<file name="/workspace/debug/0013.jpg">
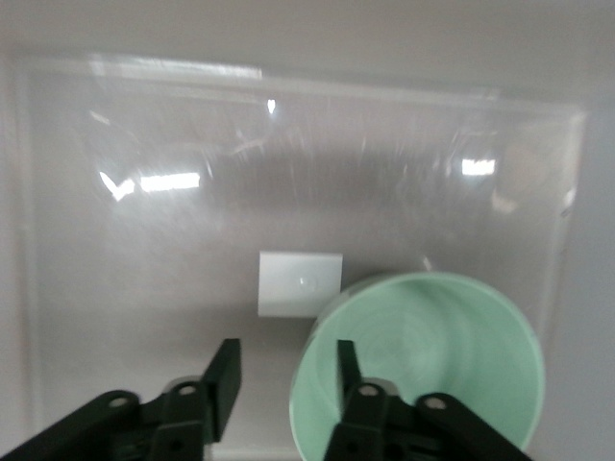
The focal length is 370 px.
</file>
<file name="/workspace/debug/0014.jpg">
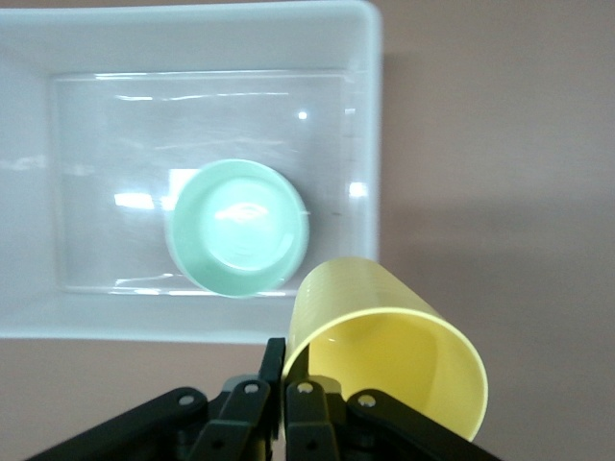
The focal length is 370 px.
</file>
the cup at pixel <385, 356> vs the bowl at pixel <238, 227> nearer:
the cup
